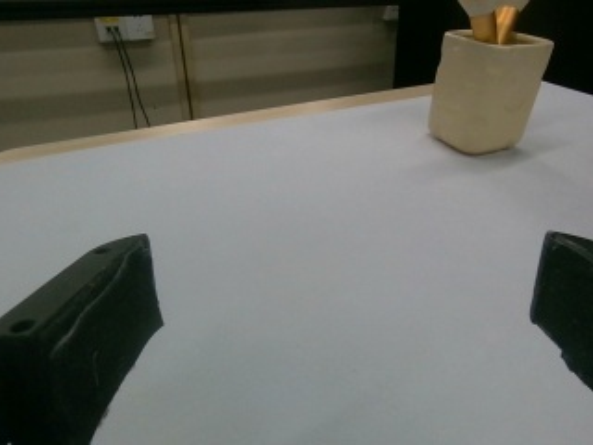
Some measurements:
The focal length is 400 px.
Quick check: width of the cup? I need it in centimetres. 10 centimetres
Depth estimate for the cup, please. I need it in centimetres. 38 centimetres
